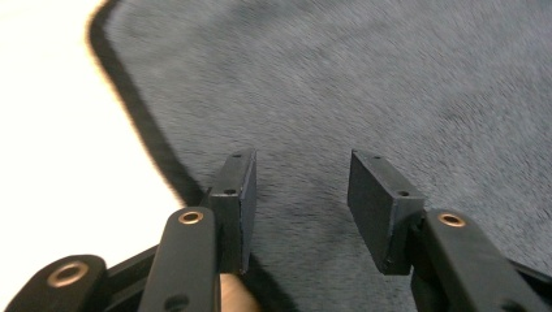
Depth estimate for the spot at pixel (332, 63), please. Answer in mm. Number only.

162

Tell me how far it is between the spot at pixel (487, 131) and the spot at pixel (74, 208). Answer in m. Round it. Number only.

0.20

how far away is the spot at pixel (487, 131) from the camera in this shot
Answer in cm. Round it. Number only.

15

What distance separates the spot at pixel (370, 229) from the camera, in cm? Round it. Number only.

8

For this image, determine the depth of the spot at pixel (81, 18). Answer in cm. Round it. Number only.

15

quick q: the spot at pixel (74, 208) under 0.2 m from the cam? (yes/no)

yes

